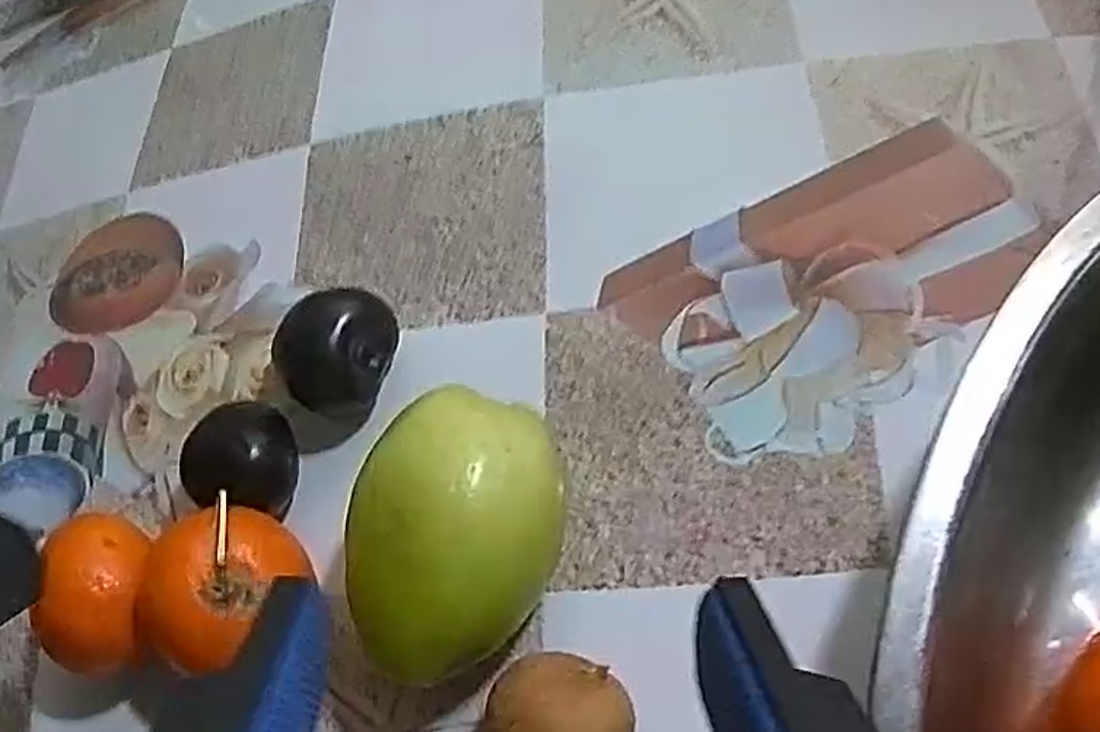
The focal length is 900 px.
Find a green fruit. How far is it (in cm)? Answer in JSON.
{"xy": [454, 515], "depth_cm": 14.4}
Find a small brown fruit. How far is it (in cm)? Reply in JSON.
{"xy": [560, 719], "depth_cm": 13.6}
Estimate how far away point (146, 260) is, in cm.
24.1
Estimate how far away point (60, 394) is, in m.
0.231
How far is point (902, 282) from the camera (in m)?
0.170
